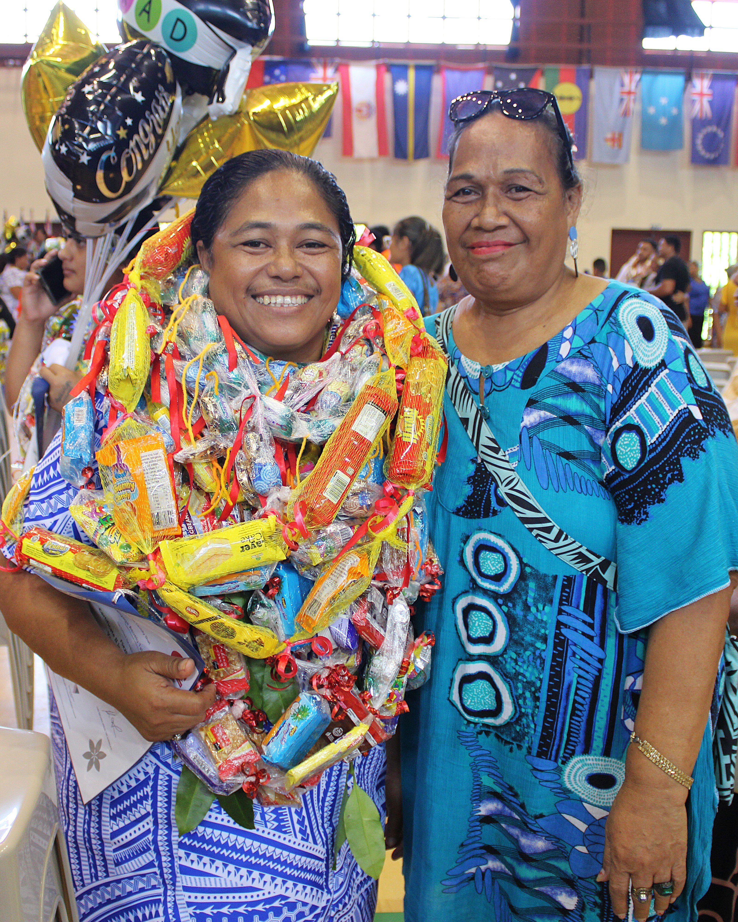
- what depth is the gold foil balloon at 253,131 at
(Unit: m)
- Looks like 2.099 meters.
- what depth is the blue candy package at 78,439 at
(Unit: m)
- Looks like 1.238 meters.
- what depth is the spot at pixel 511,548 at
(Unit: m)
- Looks like 1.382 meters.
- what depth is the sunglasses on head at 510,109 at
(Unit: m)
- Looks like 1.370 meters.
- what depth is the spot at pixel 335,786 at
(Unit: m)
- Looks like 1.331 meters.
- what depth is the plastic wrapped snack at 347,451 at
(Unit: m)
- Looks like 1.260 meters.
